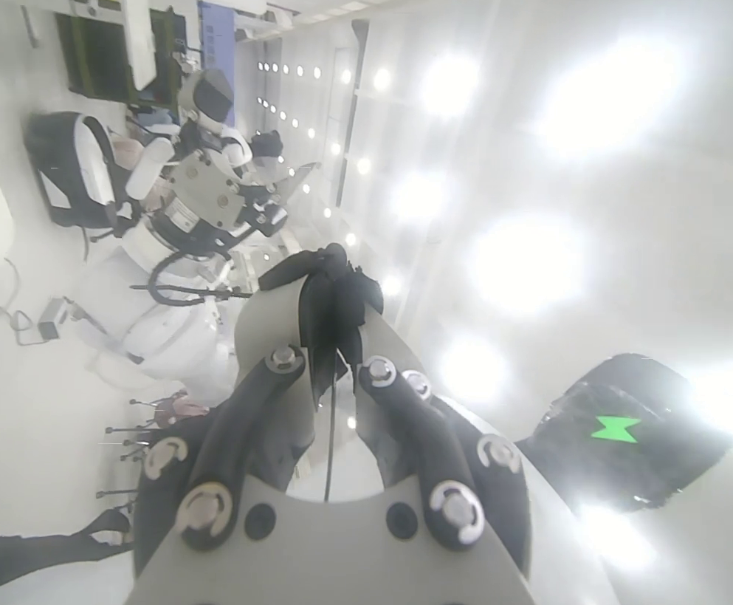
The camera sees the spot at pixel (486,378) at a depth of 494.7 cm.
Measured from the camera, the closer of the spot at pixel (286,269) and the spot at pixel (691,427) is the spot at pixel (286,269).
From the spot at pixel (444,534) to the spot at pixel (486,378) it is 526.4 cm.
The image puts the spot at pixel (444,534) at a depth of 5.9 cm.
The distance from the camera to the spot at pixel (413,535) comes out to 6.1 cm.
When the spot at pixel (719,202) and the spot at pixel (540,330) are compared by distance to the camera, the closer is the spot at pixel (719,202).
